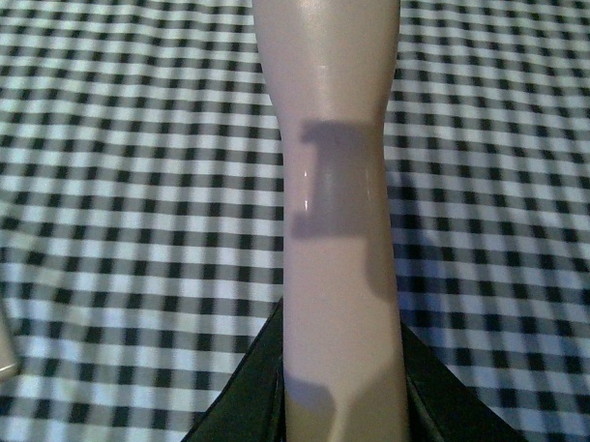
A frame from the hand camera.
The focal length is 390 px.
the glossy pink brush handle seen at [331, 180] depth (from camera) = 0.080 m
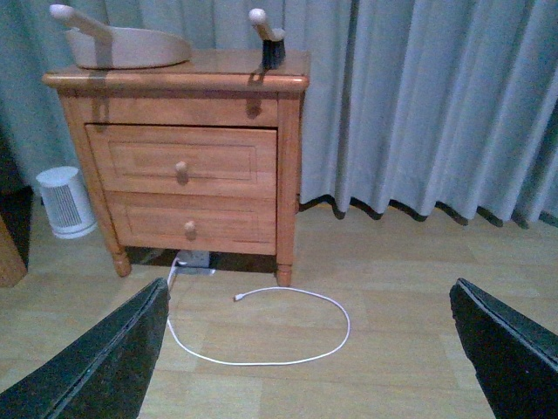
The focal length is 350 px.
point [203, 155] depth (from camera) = 0.684 m
